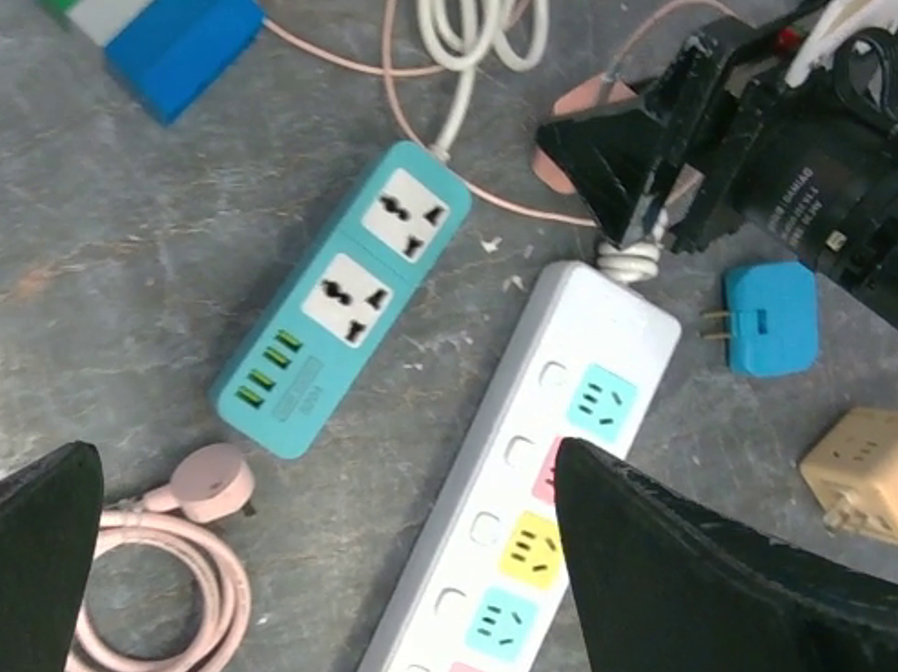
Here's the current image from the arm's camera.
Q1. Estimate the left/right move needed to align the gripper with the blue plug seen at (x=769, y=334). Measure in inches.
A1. right by 10.0 in

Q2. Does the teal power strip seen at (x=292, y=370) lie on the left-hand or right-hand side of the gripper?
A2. left

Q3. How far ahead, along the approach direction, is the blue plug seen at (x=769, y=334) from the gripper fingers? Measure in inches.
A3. approx. 8.5 in

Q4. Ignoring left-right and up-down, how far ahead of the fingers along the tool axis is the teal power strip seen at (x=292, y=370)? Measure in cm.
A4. approx. 14.8 cm

